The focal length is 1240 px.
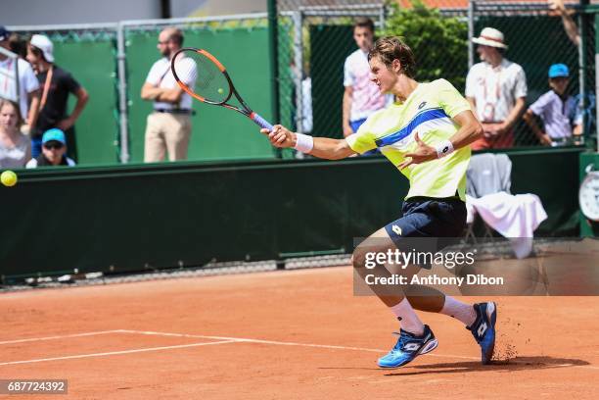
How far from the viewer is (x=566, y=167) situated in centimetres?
1355

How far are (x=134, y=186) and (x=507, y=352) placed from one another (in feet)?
16.9

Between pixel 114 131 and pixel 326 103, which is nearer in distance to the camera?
pixel 326 103

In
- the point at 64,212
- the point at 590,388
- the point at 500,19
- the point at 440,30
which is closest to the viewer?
the point at 590,388

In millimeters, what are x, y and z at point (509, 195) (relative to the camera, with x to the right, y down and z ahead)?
(2100, -44, 12414)

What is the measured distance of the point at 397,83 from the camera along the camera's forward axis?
7160 millimetres

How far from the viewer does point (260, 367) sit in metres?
7.34

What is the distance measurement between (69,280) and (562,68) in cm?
574

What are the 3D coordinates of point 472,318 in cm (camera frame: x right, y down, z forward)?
(100, 68, 719)

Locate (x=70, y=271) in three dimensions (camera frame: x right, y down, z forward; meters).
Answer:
(-2.11, 0.66, 11.47)

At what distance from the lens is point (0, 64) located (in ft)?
38.7

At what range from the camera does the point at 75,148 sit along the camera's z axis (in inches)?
607

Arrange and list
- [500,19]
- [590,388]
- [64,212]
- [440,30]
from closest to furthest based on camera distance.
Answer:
[590,388]
[64,212]
[500,19]
[440,30]

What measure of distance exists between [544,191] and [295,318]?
4897 millimetres

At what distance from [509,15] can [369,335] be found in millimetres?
6702

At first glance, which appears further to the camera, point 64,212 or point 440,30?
point 440,30

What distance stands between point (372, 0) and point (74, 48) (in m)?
12.4

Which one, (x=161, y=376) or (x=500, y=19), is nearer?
(x=161, y=376)

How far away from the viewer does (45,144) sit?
1188cm

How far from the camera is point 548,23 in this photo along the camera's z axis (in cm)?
1403

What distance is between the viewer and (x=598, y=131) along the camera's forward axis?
13.4 meters

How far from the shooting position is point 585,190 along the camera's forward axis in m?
13.0

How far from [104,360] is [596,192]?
6746mm
